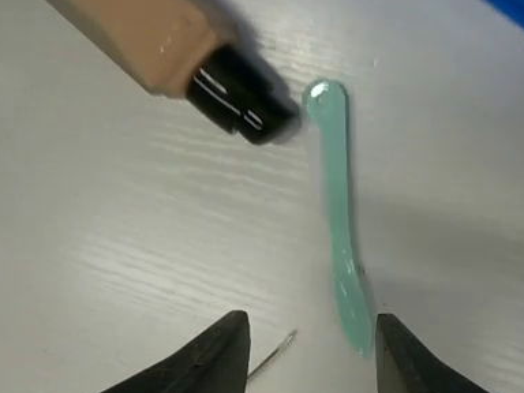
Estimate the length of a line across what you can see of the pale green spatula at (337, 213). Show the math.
Actual size ≈ 10.3 cm
Edge pixels: (322, 79), (354, 348)
Size in pixels = √((354 − 322)² + (348 − 79)²) = 271 px
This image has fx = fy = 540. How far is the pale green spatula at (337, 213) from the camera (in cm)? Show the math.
Depth = focal length × actual size / size in pixels = 540 × 10.3 / 271 = 20.5 cm
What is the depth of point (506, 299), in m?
0.202
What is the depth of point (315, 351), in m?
0.216
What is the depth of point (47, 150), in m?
0.204
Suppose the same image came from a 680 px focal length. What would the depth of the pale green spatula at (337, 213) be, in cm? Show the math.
Depth = focal length × actual size / size in pixels = 680 × 10.3 / 271 = 25.8 cm
